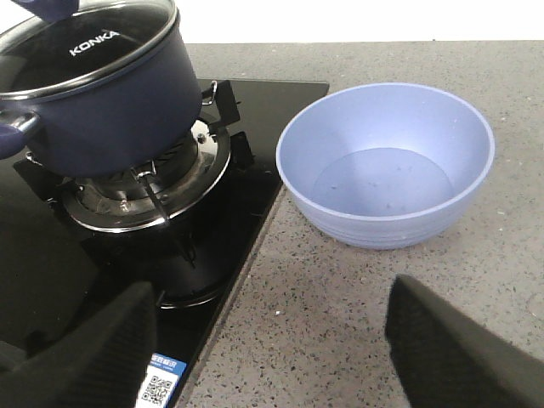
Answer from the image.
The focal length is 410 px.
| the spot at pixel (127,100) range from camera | 30.8 cm |
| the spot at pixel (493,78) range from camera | 43.9 cm |
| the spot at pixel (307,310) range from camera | 29.7 cm |
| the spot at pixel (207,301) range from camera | 31.7 cm |
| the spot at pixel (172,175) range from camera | 39.2 cm |
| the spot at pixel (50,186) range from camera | 40.9 cm |
